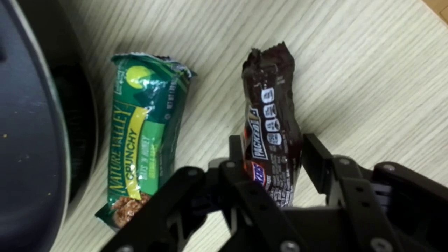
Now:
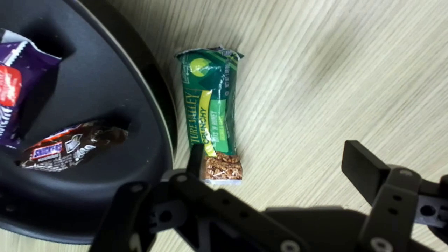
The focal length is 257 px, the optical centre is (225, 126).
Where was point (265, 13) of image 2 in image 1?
[231, 33]
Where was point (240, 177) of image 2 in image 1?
hidden
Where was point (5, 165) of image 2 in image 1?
out of view
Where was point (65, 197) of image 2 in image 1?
out of view
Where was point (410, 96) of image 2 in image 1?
[377, 160]
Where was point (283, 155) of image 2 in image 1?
hidden
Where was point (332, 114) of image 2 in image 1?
hidden
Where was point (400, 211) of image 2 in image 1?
on the gripper
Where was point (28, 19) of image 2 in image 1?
out of view
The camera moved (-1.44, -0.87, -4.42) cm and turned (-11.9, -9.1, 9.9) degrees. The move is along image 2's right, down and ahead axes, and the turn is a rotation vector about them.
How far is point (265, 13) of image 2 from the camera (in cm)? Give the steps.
In image 1: (231, 33)
Lens distortion: small
Without the rotation = (231, 33) rotated by (11.9, 9.1, -9.9) degrees = (252, -38)
Disparity in y = -38 - 13 = -51 px
Pixels from centre = -38 - 126 = -164 px
Depth = (focal length × move down - pixels from centre × move ahead) / disparity = (257 × (-0.87) - (-164) × (-4.42)) / (-51) = (-223.59 - 724.88) / (-51) = -948.47 / (-51) = 18.6 cm
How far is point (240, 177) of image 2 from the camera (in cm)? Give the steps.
In image 1: hidden, so can't triangulate
Depth ≈ 24.6 cm
